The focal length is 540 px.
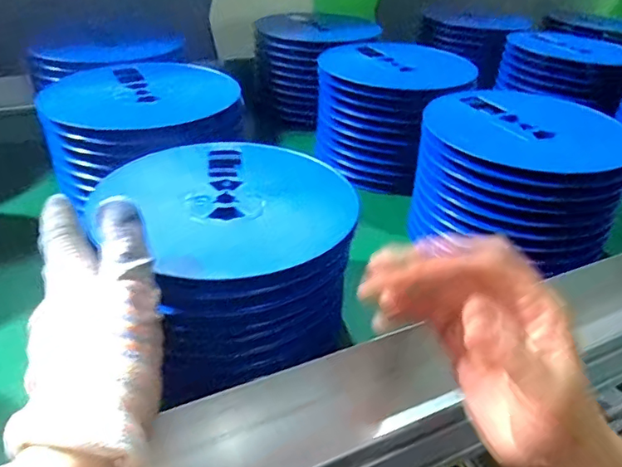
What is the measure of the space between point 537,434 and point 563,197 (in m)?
0.218

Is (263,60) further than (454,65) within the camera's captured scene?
Yes

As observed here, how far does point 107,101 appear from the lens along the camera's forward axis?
0.474m

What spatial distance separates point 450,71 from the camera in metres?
0.604

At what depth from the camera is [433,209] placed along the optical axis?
478mm

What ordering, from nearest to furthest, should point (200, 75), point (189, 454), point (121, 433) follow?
1. point (121, 433)
2. point (189, 454)
3. point (200, 75)

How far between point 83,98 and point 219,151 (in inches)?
5.73

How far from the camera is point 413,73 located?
23.36 inches

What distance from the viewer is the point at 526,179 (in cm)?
40.3

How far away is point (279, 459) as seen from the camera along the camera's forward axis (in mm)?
347

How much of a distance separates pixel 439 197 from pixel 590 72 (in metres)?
0.333

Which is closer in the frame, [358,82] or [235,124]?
[235,124]

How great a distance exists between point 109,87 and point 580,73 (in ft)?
1.793

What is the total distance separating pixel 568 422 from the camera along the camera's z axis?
0.806 feet

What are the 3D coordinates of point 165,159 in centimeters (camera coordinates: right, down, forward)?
(-10.7, -5.5, 40.0)

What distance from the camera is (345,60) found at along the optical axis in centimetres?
61.8

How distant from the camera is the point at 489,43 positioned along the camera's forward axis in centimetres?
81.8

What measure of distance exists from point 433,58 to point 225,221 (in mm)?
404

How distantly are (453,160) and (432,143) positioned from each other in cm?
2.8

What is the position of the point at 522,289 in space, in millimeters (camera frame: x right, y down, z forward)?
(103, 27, 263)

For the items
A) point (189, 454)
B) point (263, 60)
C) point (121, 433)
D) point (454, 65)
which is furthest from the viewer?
point (263, 60)

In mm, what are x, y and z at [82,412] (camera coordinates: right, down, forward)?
(-97, 76, 231)

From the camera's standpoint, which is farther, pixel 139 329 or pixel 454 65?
pixel 454 65
